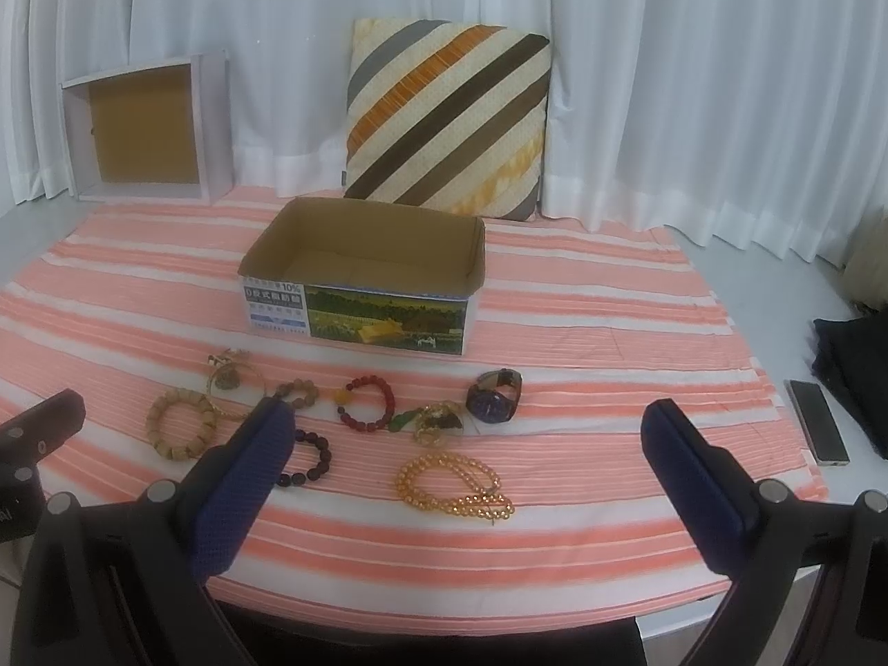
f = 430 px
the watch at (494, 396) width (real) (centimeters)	5.2
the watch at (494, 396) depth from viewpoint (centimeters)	40.3
